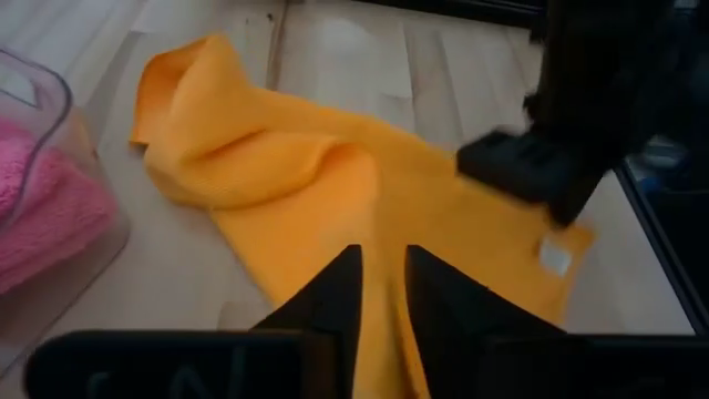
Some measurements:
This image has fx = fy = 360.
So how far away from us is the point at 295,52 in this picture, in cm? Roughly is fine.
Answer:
around 36 cm
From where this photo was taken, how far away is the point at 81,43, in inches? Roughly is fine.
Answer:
around 13 in
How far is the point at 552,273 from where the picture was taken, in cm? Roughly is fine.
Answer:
around 27 cm
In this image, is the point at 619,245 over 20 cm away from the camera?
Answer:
yes
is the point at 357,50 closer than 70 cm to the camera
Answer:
yes
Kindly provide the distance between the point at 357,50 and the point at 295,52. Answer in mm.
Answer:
around 66 mm
